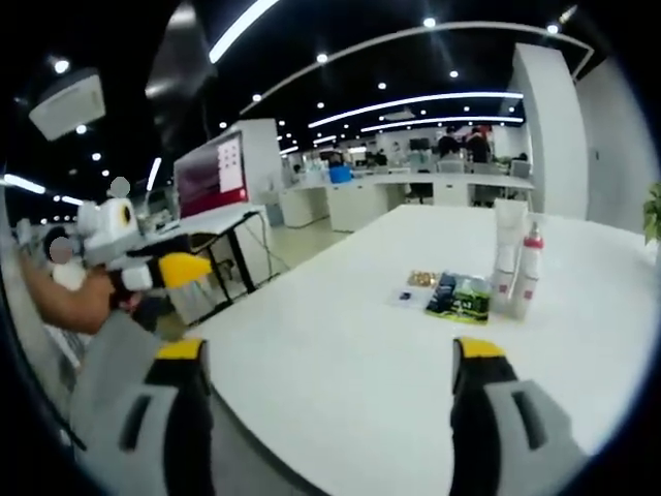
What's the z-distance of point (274, 149) from the camera?
(a) 4.370 m
(b) 2.439 m
(c) 0.760 m
(d) 1.361 m
-> a
Say the depth of point (297, 346).
(a) 0.155 m
(b) 0.654 m
(c) 0.318 m
(d) 0.076 m
-> c
distance camera point (309, 253)
(a) 2.623 m
(b) 1.295 m
(c) 1.843 m
(d) 0.910 m
-> a
What is the Euclidean distance between point (274, 149) and point (224, 328)?
(a) 4.737 m
(b) 7.365 m
(c) 11.449 m
(d) 17.799 m
-> a
What margin of depth does point (224, 328) have over point (465, 381)?
(a) 1.383 m
(b) 0.662 m
(c) 0.317 m
-> c
Is point (231, 179) farther from the camera than point (386, 72), or is it the other way around?
(a) point (231, 179)
(b) point (386, 72)
-> b
